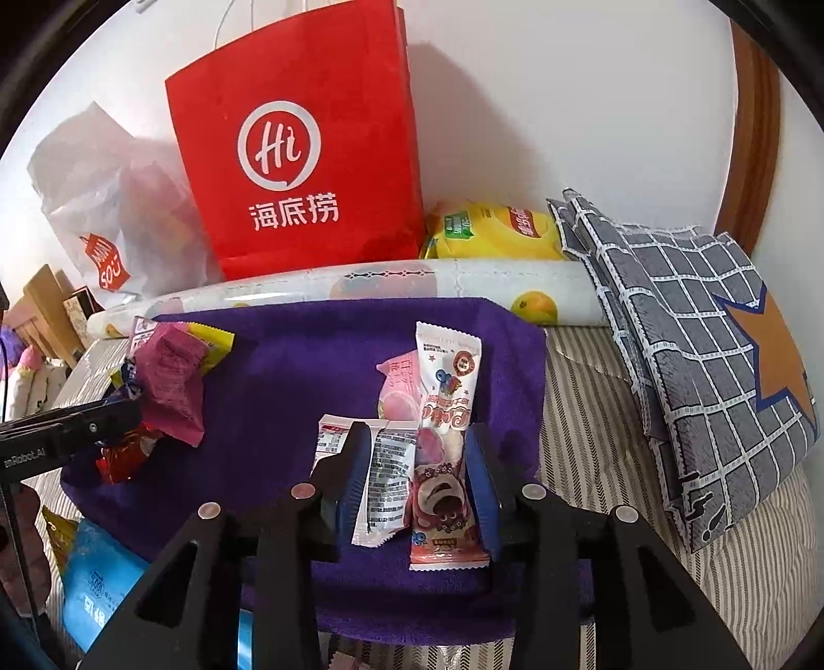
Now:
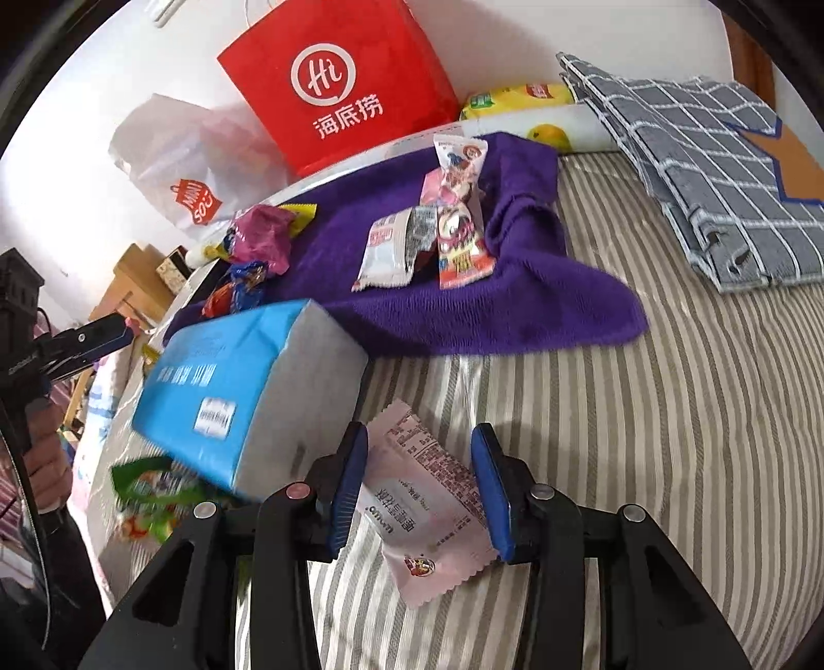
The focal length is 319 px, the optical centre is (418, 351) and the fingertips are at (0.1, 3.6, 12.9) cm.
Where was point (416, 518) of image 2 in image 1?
out of view
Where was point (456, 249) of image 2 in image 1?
[439, 530]
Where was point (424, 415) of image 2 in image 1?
out of view
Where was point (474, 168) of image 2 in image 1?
[466, 397]
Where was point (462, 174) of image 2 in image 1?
[450, 403]
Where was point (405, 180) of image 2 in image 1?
[350, 333]
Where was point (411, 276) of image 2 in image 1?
[376, 541]
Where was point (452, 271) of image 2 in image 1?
[430, 549]
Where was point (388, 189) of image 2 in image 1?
[327, 338]
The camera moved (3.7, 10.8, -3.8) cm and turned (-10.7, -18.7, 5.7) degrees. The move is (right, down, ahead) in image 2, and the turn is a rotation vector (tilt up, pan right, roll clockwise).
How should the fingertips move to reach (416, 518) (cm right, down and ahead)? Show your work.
Match in image 1: out of view, so can't triangulate
Estimated depth ≈ 9.9 cm
Right of the camera ≈ -0.1 cm
Down from the camera ≈ 5.8 cm
Offset = (right, down, depth) - fingertips = (-0.1, 5.8, 9.9) - (0.1, 3.6, 12.9) = (-0.2, 2.2, -3.0) cm
Between the fingers? maybe
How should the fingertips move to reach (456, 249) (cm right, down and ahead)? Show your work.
Match in image 1: (439, 530)
Lens distortion: too large to triangulate
Estimated depth ≈ 16.7 cm
Right of the camera ≈ 2.1 cm
Down from the camera ≈ -5.6 cm
Offset = (right, down, depth) - fingertips = (2.1, -5.6, 16.7) - (0.1, 3.6, 12.9) = (2.0, -9.2, 3.8) cm
Between the fingers? no
